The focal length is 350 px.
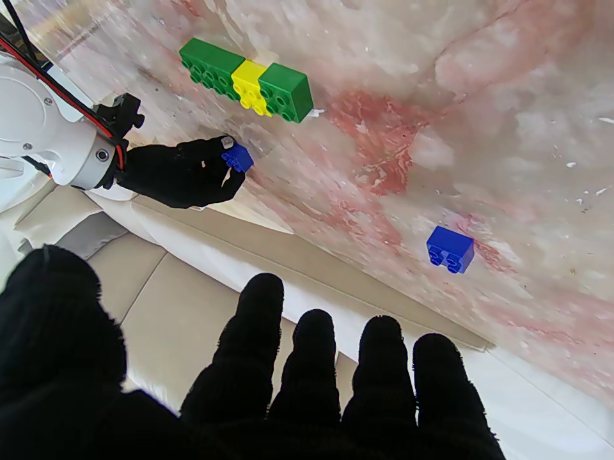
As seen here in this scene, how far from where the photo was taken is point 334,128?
273 mm

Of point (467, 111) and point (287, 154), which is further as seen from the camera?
point (287, 154)

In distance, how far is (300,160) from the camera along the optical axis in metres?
0.352

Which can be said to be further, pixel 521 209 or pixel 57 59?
pixel 57 59

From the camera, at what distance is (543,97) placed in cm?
16.1

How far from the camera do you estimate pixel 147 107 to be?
503mm

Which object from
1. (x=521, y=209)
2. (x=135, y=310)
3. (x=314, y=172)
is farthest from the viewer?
(x=135, y=310)

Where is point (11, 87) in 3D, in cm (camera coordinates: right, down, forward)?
(-25.8, -12.4, 28.7)

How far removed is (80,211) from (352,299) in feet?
2.285

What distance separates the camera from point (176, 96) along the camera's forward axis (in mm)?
405

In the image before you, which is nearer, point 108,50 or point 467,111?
point 467,111

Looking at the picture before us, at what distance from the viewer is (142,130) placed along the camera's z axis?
64.0cm

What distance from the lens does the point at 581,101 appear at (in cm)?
15.2

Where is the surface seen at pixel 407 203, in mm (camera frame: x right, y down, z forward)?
(84, -22, 300)

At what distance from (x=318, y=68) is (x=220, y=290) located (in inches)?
19.25

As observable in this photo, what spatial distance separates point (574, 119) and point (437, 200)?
117 mm

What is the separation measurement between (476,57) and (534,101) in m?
0.033

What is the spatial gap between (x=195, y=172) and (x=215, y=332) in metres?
0.307

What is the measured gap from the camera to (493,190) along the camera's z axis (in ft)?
0.745

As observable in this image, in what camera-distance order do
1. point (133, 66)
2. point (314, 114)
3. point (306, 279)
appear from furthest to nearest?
1. point (306, 279)
2. point (133, 66)
3. point (314, 114)

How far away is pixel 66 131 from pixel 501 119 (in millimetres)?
363

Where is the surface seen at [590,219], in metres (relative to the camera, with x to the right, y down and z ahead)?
(0.155, -0.006, 0.201)

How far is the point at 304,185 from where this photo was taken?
15.63 inches
